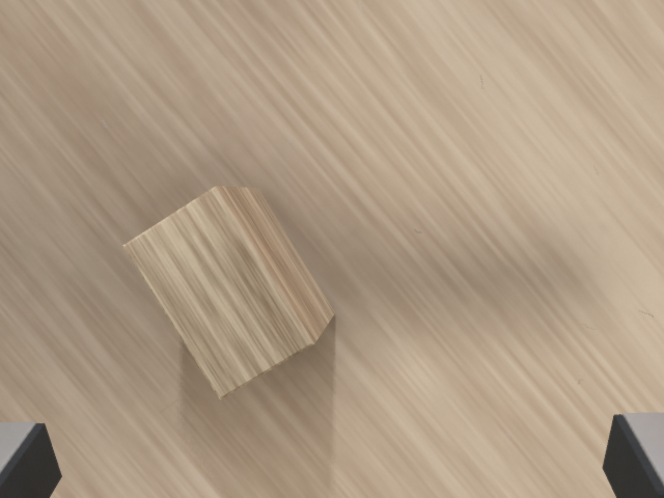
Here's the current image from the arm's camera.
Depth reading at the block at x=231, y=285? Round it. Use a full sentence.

The block at x=231, y=285 is at a depth of 15 centimetres.

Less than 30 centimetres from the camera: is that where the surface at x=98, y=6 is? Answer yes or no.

Yes.

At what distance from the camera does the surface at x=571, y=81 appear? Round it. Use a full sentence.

Measured from the camera, the surface at x=571, y=81 is 17 centimetres away.

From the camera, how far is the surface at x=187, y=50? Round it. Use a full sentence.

The estimated depth of the surface at x=187, y=50 from the camera is 19 centimetres.

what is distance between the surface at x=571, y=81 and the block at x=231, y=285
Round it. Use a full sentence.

The 3D distance between the surface at x=571, y=81 and the block at x=231, y=285 comes to 12 centimetres.

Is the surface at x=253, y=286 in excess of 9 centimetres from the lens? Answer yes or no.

Yes.

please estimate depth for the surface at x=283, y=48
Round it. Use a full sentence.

The surface at x=283, y=48 has a depth from the camera of 18 centimetres.

